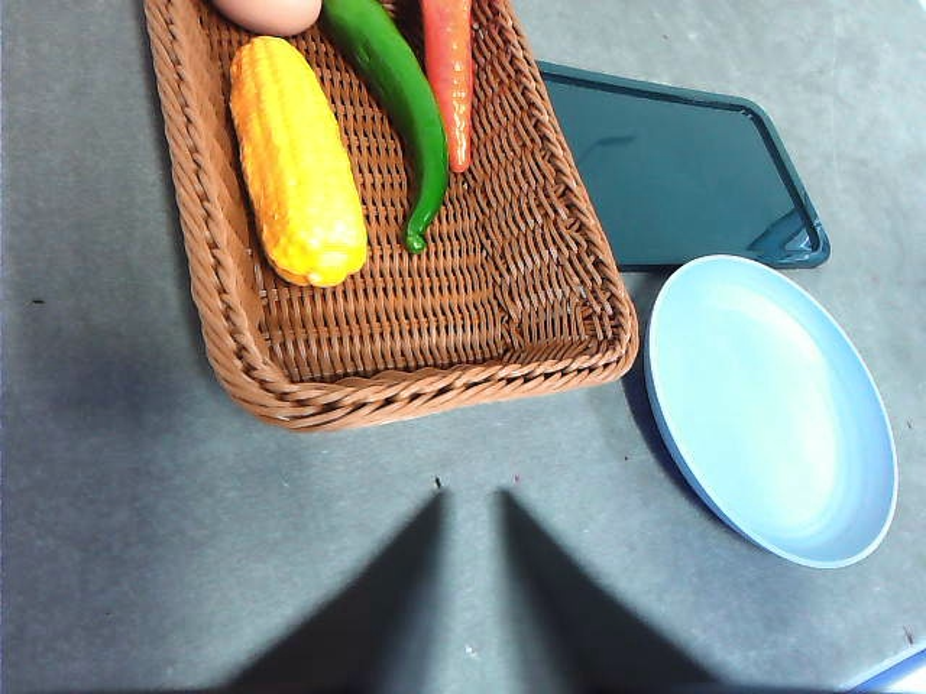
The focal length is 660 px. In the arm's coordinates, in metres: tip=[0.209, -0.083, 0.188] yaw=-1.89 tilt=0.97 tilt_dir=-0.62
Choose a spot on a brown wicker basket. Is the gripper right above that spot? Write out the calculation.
Brown wicker basket: at (436, 392)
Spot straight below the gripper: (298, 636)
Error right in the picture ≈ 0.031 m
Error up in the picture ≈ 0.083 m
Picture right, in the arm's axes = (cos(yaw), sin(yaw)) = (cos(-1.89), sin(-1.89)) = (-0.314, -0.949)
Picture up, in the arm's axes = (-sin(yaw), cos(yaw)) = (0.949, -0.314)
Move = error right · picture right + error up · picture up = 0.031 · (-0.314, -0.949) + 0.083 · (0.949, -0.314) = (0.069, -0.055) m
New position = tip + move = (0.209, -0.083) + (0.069, -0.055) = (0.278, -0.138) m
Distance to move = √(0.069² + (-0.055)²) = 0.088 m
Lined up (within 0.02 m)? 0.088 ≥ 0.02, so no
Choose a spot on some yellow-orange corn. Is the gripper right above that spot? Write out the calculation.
Yellow-orange corn: at (297, 161)
Spot straight below the gripper: (298, 636)
Error right in the picture ≈ -0.039 m
Error up in the picture ≈ 0.171 m
Picture right, in the arm's axes = (cos(yaw), sin(yaw)) = (cos(-1.89), sin(-1.89)) = (-0.314, -0.949)
Picture up, in the arm's axes = (-sin(yaw), cos(yaw)) = (0.949, -0.314)
Move = error right · picture right + error up · picture up = -0.039 · (-0.314, -0.949) + 0.171 · (0.949, -0.314) = (0.175, -0.017) m
New position = tip + move = (0.209, -0.083) + (0.175, -0.017) = (0.384, -0.100) m
Distance to move = √(0.175² + (-0.017)²) = 0.176 m
Lined up (within 0.02 m)? 0.176 ≥ 0.02, so no
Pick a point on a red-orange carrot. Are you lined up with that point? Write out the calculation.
Red-orange carrot: at (450, 74)
Spot straight below the gripper: (298, 636)
Error right in the picture ≈ 0.032 m
Error up in the picture ≈ 0.279 m
Picture right, in the arm's axes = (cos(yaw), sin(yaw)) = (cos(-1.89), sin(-1.89)) = (-0.314, -0.949)
Picture up, in the arm's axes = (-sin(yaw), cos(yaw)) = (0.949, -0.314)
Move = error right · picture right + error up · picture up = 0.032 · (-0.314, -0.949) + 0.279 · (0.949, -0.314) = (0.255, -0.118) m
New position = tip + move = (0.209, -0.083) + (0.255, -0.118) = (0.464, -0.201) m
Distance to move = √(0.255² + (-0.118)²) = 0.281 m
Lined up (within 0.02 m)? 0.281 ≥ 0.02, so no
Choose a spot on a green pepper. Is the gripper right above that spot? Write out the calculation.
Green pepper: at (392, 87)
Spot straight below the gripper: (298, 636)
Error right in the picture ≈ 0.003 m
Error up in the picture ≈ 0.265 m
Picture right, in the arm's axes = (cos(yaw), sin(yaw)) = (cos(-1.89), sin(-1.89)) = (-0.314, -0.949)
Picture up, in the arm's axes = (-sin(yaw), cos(yaw)) = (0.949, -0.314)
Move = error right · picture right + error up · picture up = 0.003 · (-0.314, -0.949) + 0.265 · (0.949, -0.314) = (0.251, -0.086) m
New position = tip + move = (0.209, -0.083) + (0.251, -0.086) = (0.460, -0.169) m
Distance to move = √(0.251² + (-0.086)²) = 0.265 m
Lined up (within 0.02 m)? 0.265 ≥ 0.02, so no
